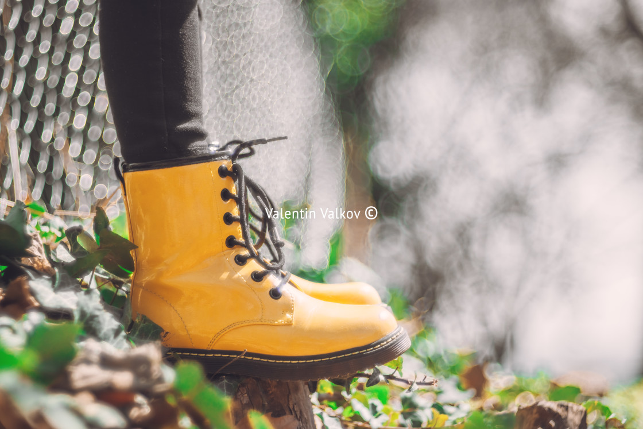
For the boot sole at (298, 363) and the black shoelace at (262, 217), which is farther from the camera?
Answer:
black shoelace
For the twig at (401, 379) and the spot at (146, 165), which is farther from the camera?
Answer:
twig at (401, 379)
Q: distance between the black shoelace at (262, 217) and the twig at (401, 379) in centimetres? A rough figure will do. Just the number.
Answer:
27
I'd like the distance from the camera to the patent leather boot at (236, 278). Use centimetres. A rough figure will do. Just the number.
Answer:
55
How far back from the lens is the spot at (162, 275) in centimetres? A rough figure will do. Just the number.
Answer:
54
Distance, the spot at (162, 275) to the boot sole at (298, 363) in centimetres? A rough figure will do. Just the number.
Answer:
17
